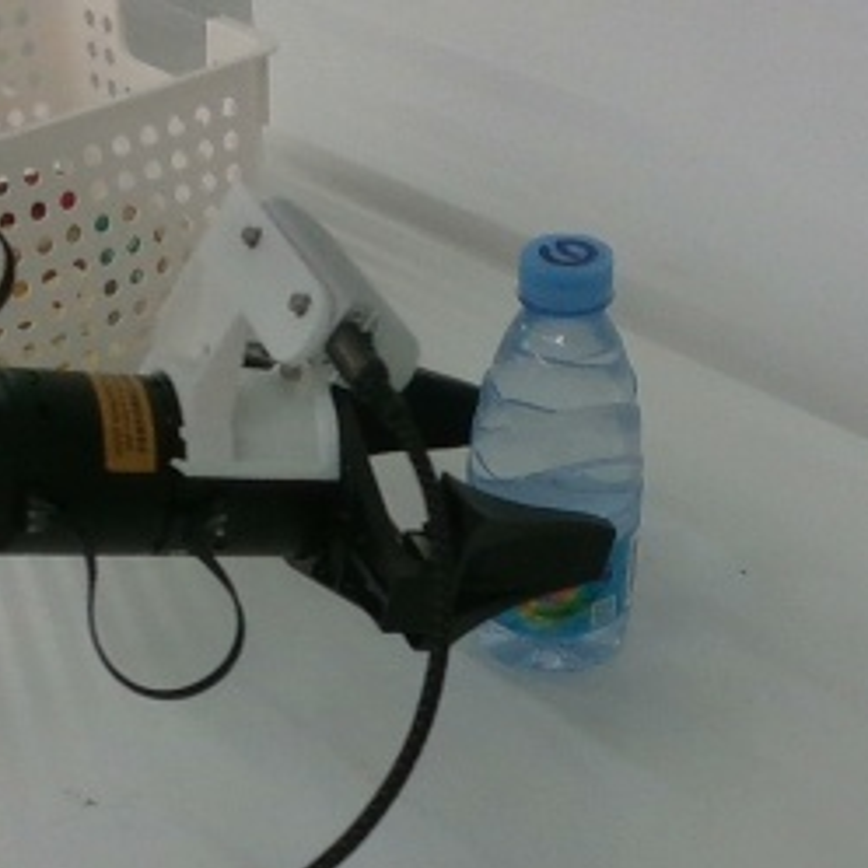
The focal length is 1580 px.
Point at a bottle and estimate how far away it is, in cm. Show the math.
Position in the image: (558, 414)
Endpoints: (556, 236), (556, 670)
Size in the image = 670 - 236 = 434 px
True size ~ 16.3 cm
Depth = focal length * true size / size in the image = 1580 * 16.3 / 434 = 59.3 cm
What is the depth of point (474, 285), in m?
0.85
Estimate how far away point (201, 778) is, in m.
0.56
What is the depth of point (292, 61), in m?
0.99
